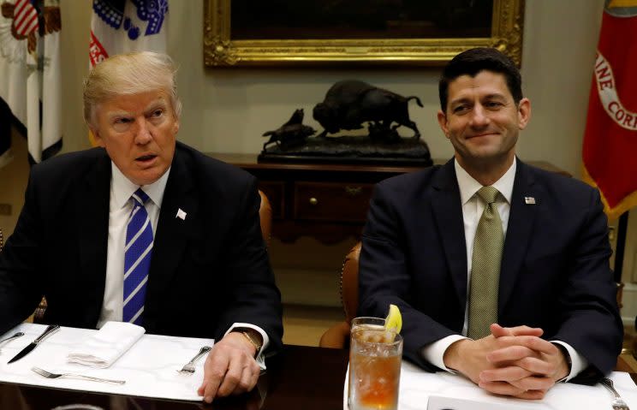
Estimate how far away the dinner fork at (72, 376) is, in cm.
114.0
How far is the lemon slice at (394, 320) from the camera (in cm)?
102.5
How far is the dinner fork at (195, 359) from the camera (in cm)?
121.9
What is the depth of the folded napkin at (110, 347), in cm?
125.2
